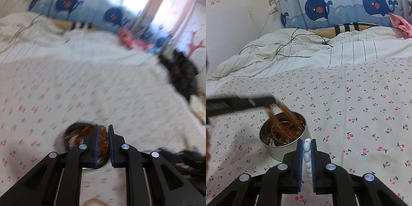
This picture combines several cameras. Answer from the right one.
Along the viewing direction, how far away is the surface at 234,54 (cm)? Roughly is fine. 81 cm
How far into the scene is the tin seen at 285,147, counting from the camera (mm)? 193 mm
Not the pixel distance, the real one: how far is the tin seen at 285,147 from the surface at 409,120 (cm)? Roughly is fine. 24 cm
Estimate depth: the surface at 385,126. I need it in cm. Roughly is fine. 20 cm
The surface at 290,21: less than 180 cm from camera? yep
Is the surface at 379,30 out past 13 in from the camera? yep
